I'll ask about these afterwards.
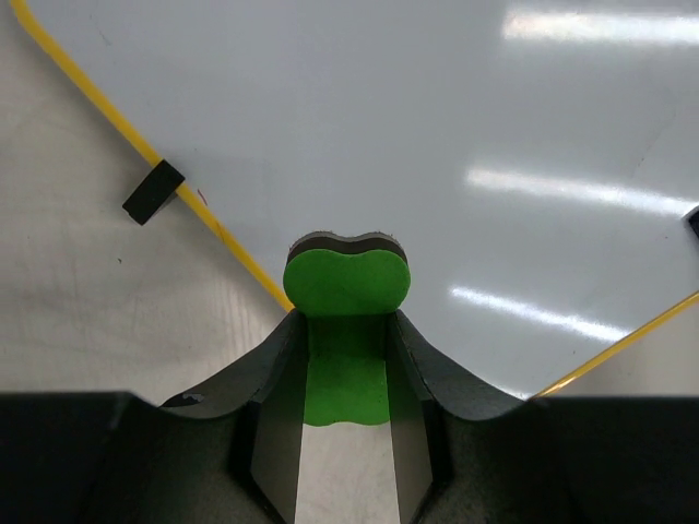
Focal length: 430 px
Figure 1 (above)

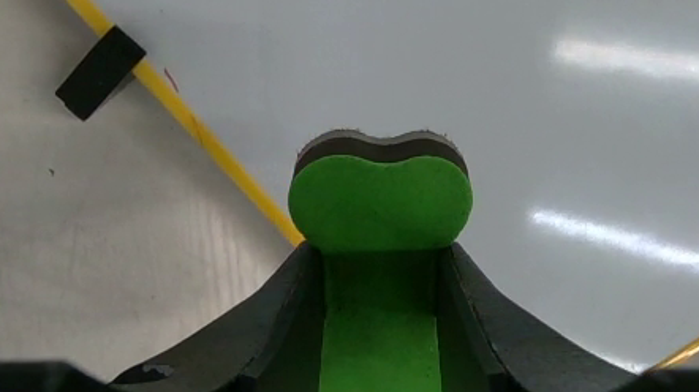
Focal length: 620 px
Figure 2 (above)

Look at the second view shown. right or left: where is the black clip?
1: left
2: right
1
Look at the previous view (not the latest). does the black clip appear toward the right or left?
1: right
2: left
2
